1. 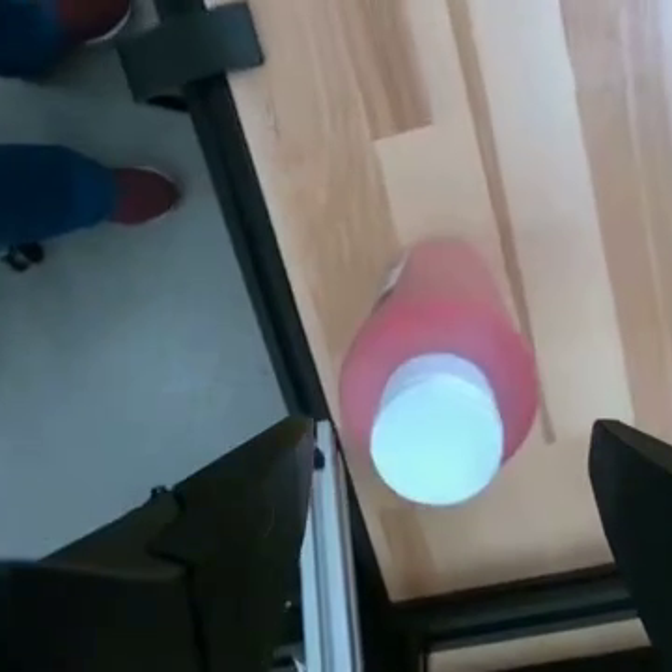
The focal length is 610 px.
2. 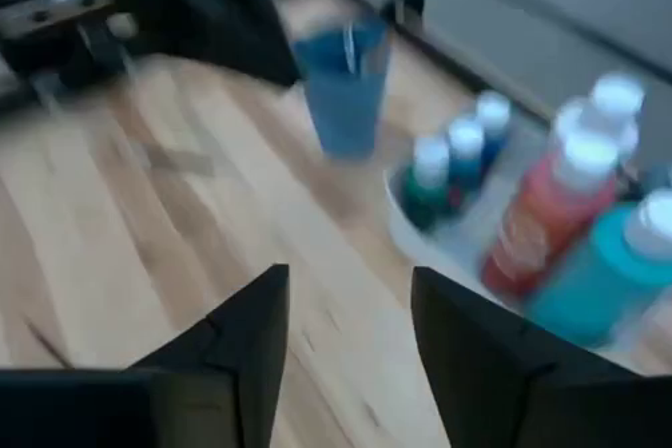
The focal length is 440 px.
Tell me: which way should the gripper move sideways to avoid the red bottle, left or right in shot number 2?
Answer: left
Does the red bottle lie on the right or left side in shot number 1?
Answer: right
